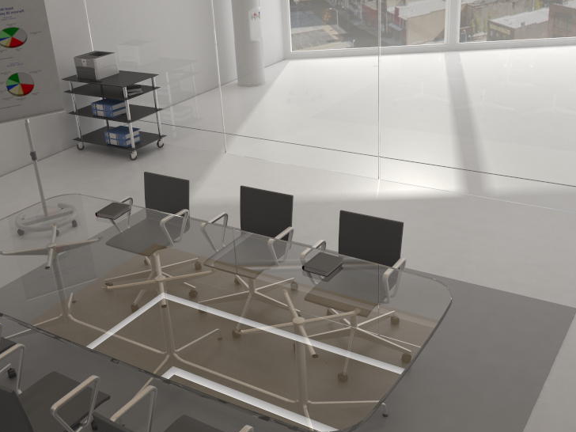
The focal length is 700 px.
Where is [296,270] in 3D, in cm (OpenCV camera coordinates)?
(5, 30, 390)

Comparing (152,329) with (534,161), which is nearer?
(152,329)

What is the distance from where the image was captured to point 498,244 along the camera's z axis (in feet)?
18.3

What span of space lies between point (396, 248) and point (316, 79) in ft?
9.98

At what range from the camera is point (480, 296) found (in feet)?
16.1

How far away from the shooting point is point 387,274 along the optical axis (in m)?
3.81

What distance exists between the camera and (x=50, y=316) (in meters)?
3.59

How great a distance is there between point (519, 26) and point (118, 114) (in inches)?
171

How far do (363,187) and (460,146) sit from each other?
3.26 feet

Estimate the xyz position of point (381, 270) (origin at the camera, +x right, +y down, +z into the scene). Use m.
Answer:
(0.51, 0.30, 3.86)

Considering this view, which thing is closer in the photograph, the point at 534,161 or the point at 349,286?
the point at 349,286

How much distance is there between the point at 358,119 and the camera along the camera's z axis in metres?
6.78

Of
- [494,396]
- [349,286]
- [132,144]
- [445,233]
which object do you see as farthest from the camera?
[132,144]

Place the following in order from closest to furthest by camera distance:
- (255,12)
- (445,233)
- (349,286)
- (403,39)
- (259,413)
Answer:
(259,413), (349,286), (445,233), (403,39), (255,12)

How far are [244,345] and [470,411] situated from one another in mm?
1402

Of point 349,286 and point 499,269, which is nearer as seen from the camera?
point 349,286

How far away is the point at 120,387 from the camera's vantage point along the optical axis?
4188 millimetres

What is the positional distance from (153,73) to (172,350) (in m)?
5.29

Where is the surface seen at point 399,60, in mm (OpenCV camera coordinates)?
(998, -1398, 6318)

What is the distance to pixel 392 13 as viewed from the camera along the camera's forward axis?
243 inches

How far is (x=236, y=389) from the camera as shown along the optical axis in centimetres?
300

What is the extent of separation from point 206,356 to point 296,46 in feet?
14.1

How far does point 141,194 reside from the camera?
690 cm
